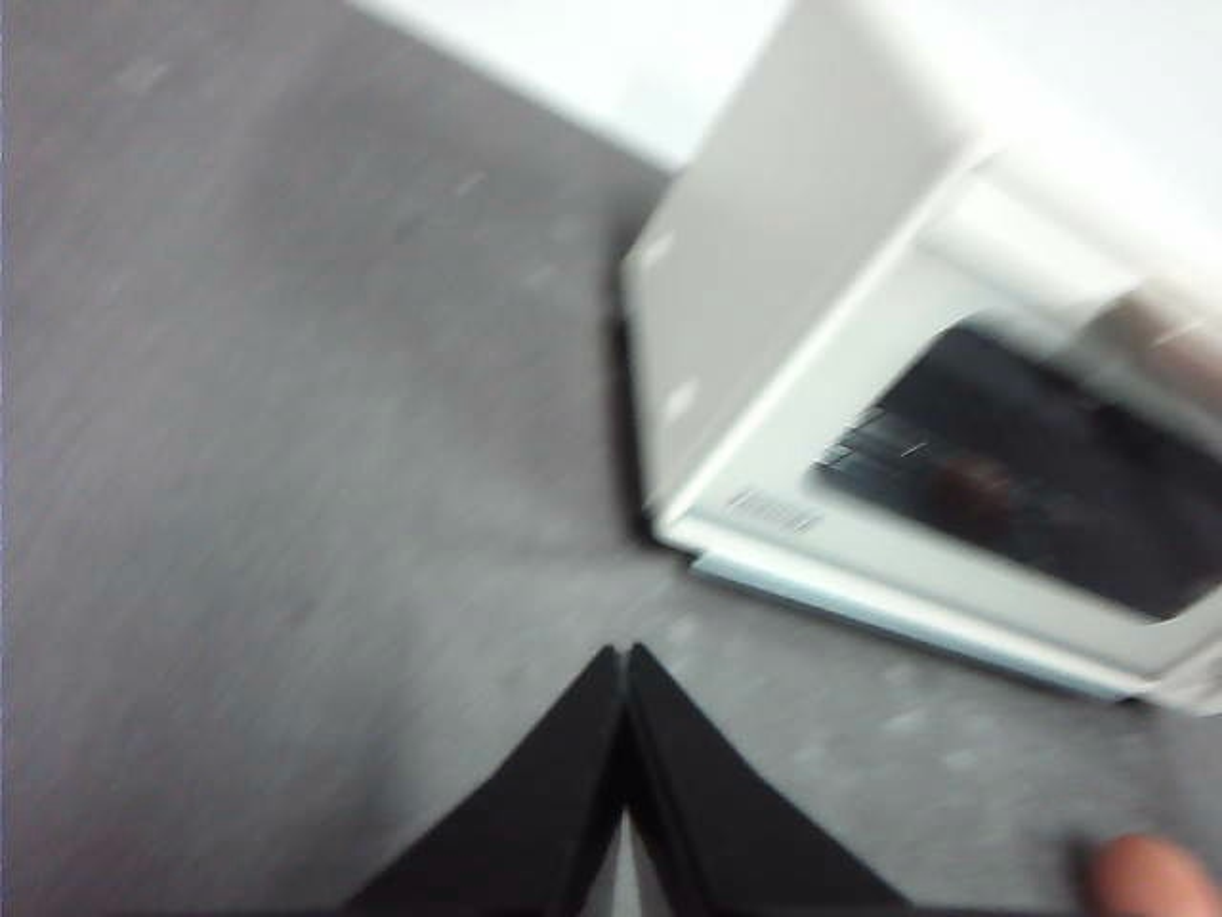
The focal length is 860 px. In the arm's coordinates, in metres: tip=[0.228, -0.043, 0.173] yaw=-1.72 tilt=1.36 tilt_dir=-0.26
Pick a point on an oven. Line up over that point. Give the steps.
Oven: at (900, 362)
Spot straight below the gripper: below the picture
Error right in the picture ≈ 0.103 m
Error up in the picture ≈ 0.179 m
Picture right, in the arm's axes = (cos(yaw), sin(yaw)) = (cos(-1.72), sin(-1.72)) = (-0.149, -0.989)
Picture up, in the arm's axes = (-sin(yaw), cos(yaw)) = (0.989, -0.149)
Move = error right * picture right + error up * picture up = 0.103 * (-0.149, -0.989) + 0.179 * (0.989, -0.149) = (0.162, -0.129) m
Goal = tip + move = (0.228, -0.043) + (0.162, -0.129) = (0.390, -0.172) m
Distance to move = sqrt(0.162^2 + (-0.129)^2) = 0.207 m
Already lined up (within 0.02 m)? 0.207 >= 0.02, so no
